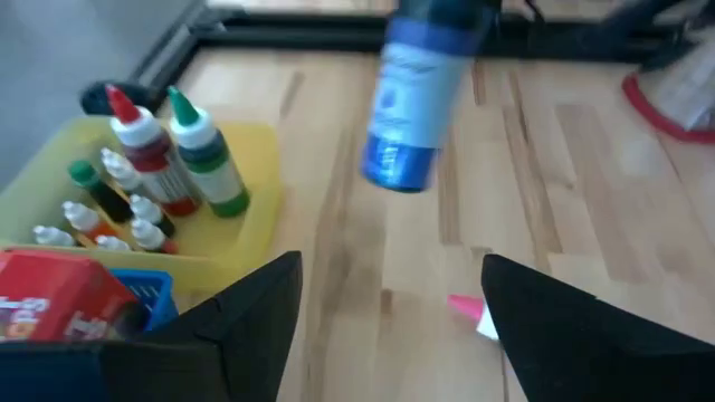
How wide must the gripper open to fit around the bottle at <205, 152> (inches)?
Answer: I'd put it at 1.3 inches.
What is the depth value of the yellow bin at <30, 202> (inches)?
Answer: It's roughly 10.8 inches from the lens.
